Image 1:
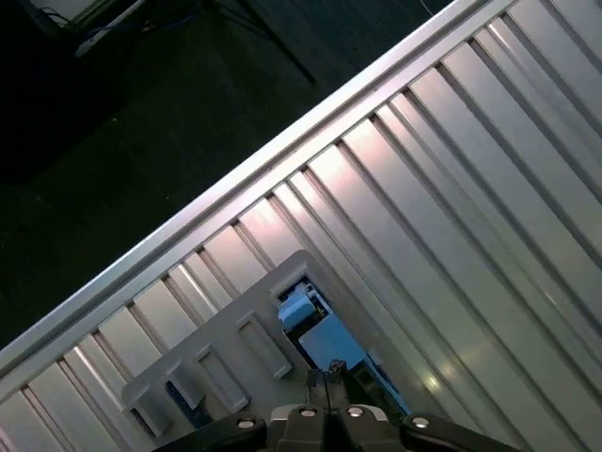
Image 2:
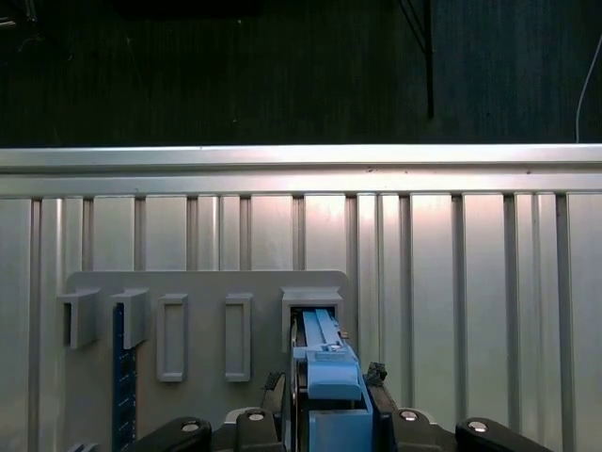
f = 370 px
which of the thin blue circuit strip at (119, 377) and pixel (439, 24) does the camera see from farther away Pixel (439, 24) lies farther out.
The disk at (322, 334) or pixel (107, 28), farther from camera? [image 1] Pixel (107, 28), it's more distant.
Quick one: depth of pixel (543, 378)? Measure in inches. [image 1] About 12.9 inches from the camera.
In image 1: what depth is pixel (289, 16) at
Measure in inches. Depth: 46.9 inches.
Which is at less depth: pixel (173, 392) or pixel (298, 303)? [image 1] Pixel (298, 303) sits closer.
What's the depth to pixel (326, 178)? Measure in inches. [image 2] 11.0 inches, roughly.
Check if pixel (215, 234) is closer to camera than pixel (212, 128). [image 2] yes
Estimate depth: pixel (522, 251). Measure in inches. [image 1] Maybe 13.1 inches.
